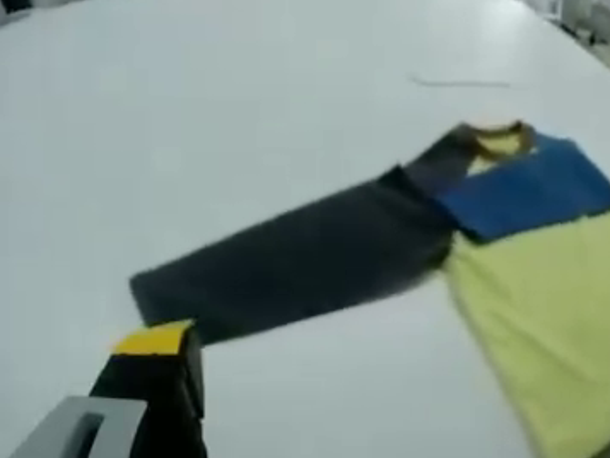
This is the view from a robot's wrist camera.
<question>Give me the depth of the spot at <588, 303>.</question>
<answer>approx. 306 millimeters</answer>
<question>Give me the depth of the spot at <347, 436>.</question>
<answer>approx. 255 millimeters</answer>
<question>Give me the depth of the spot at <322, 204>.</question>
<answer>approx. 388 millimeters</answer>
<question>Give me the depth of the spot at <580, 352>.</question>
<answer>approx. 275 millimeters</answer>
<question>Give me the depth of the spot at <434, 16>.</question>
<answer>approx. 754 millimeters</answer>
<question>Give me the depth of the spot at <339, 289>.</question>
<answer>approx. 331 millimeters</answer>
